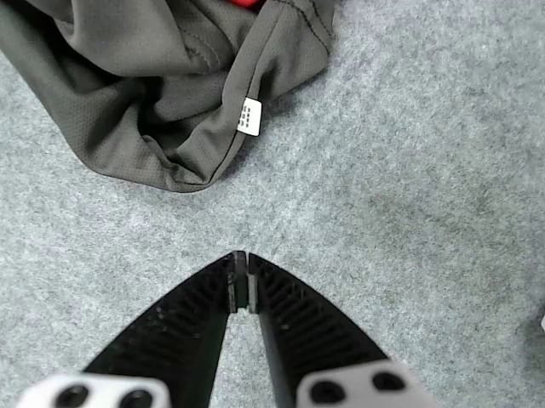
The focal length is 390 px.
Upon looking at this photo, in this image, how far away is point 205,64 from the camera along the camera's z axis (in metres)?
0.155

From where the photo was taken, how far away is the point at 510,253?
0.677 ft

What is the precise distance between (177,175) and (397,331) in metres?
0.146

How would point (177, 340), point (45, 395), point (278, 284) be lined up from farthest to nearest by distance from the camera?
1. point (278, 284)
2. point (177, 340)
3. point (45, 395)

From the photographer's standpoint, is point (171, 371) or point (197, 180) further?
point (197, 180)

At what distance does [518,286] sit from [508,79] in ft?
0.356

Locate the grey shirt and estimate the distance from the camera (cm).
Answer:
(145, 94), 18.7 cm

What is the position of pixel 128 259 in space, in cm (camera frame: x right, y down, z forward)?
(-7.5, 3.4, 21.9)

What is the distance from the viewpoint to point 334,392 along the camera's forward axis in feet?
0.242

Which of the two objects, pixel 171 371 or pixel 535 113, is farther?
pixel 535 113

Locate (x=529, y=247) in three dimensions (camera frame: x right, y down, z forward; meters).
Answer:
(0.141, 0.026, 0.205)

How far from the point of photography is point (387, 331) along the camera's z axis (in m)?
0.215

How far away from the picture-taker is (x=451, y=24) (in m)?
0.187

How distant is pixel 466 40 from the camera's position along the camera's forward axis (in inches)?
7.42

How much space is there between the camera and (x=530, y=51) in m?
0.188

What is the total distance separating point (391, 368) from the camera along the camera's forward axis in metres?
0.079

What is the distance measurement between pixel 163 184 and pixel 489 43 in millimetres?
171
